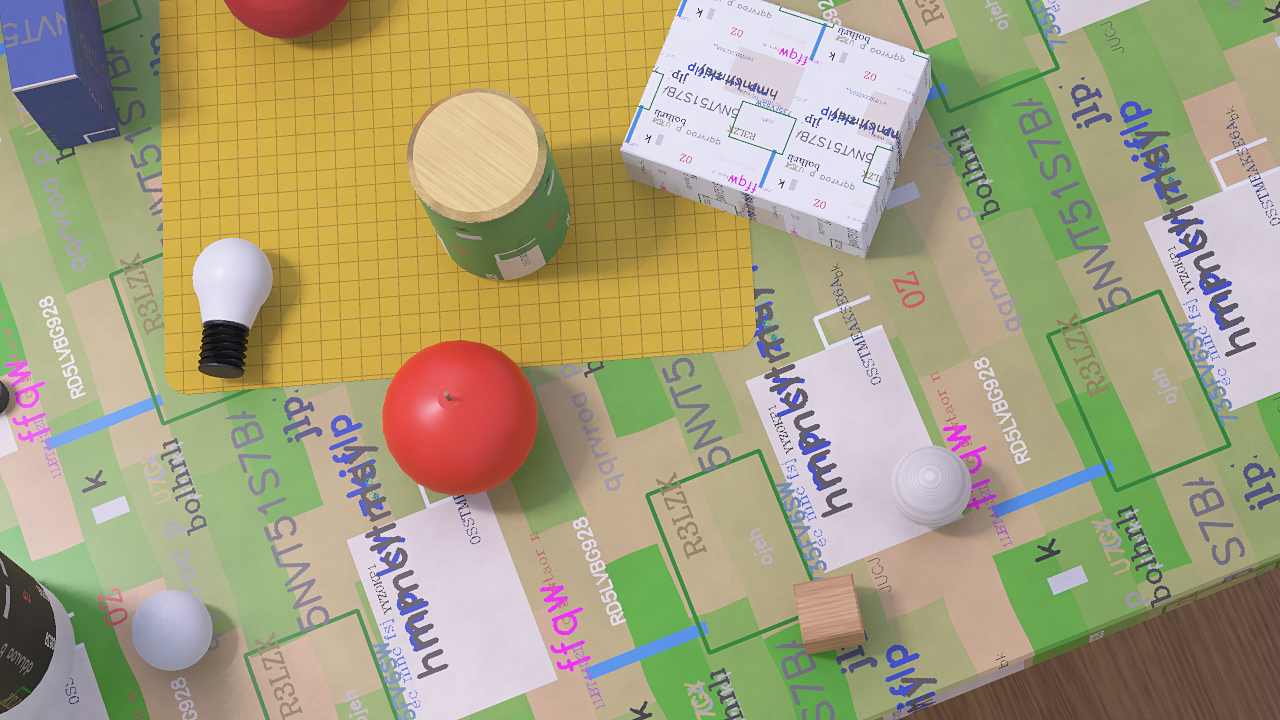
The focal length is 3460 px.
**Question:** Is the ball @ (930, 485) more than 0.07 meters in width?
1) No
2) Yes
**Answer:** 1)

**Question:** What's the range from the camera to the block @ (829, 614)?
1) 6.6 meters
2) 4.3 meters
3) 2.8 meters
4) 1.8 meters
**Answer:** 4)

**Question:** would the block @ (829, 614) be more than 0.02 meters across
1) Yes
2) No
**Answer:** 1)

